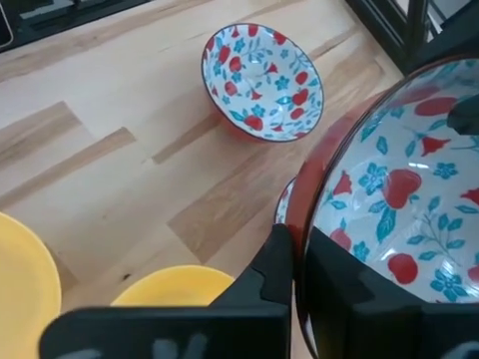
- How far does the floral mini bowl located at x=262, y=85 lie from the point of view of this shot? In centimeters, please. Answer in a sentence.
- The floral mini bowl located at x=262, y=85 has a depth from the camera of 33.8 centimeters.
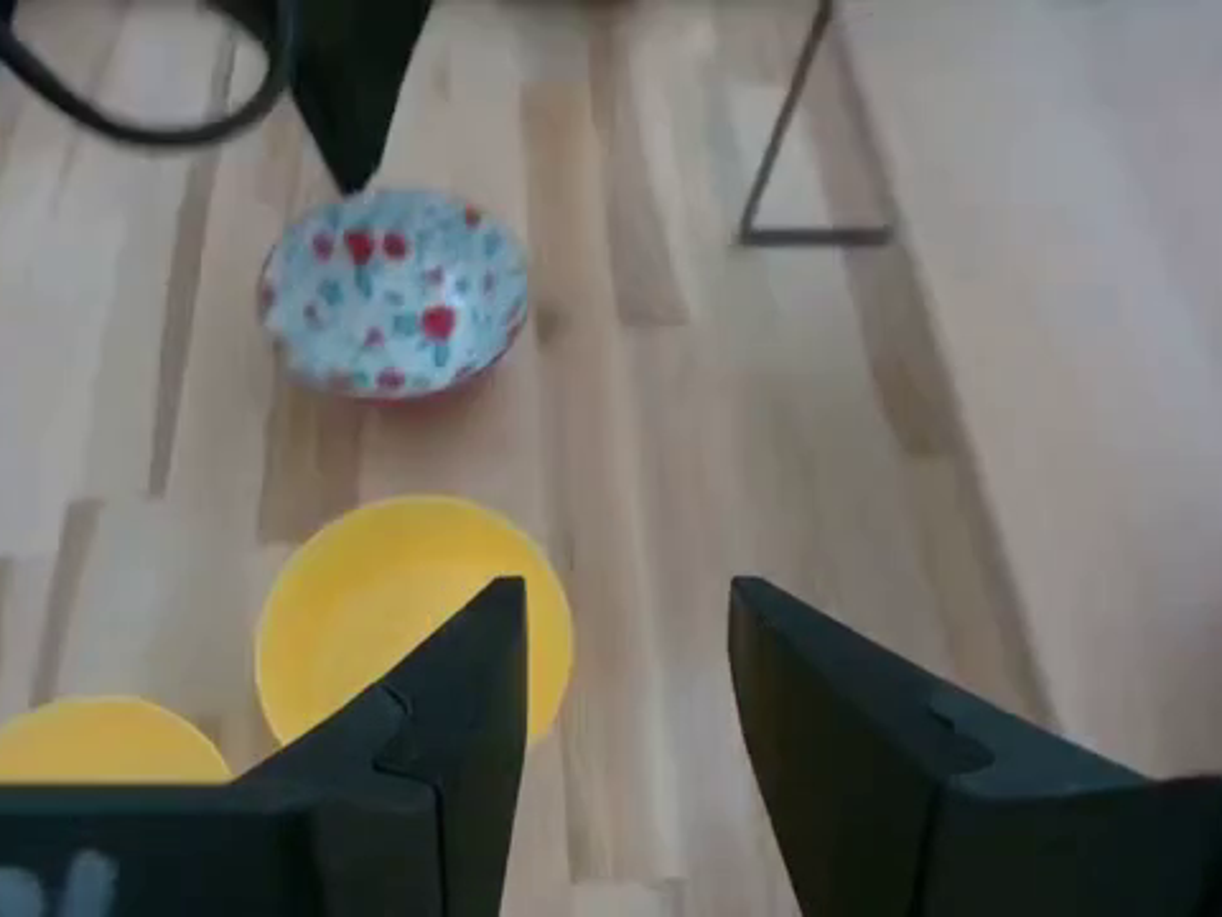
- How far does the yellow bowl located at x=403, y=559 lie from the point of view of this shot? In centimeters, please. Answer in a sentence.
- The yellow bowl located at x=403, y=559 has a depth from the camera of 35.8 centimeters.
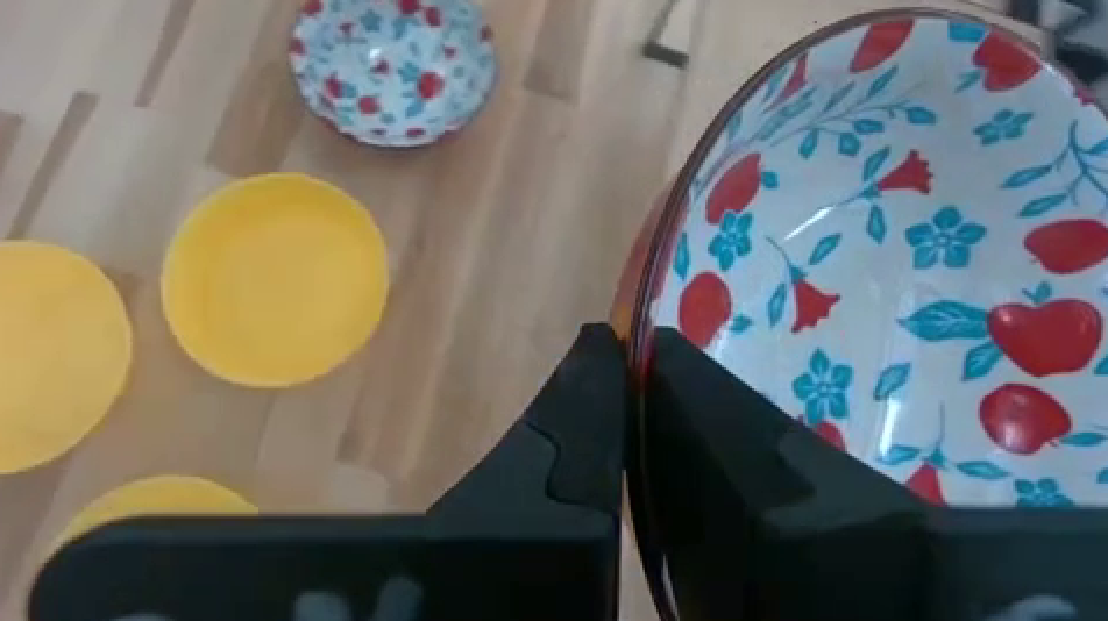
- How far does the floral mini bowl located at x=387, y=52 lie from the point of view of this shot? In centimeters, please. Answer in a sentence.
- The floral mini bowl located at x=387, y=52 has a depth from the camera of 49.6 centimeters.
